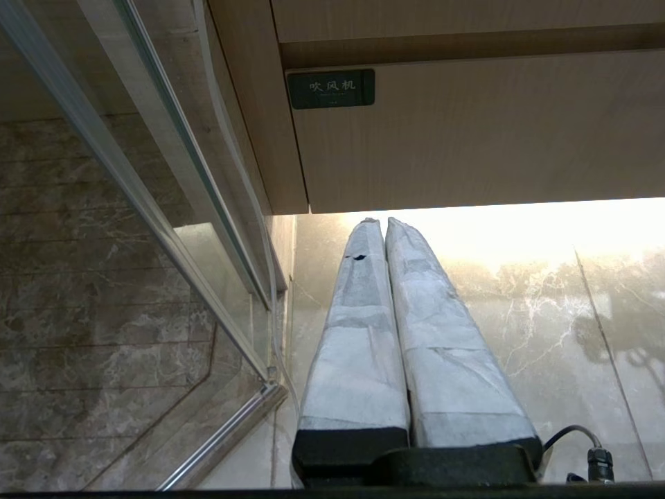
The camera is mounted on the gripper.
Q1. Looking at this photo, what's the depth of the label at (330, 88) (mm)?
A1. I'd estimate 461mm.

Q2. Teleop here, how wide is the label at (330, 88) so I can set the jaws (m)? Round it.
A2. Something like 0.04m.

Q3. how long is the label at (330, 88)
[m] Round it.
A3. Estimated 0.09m.

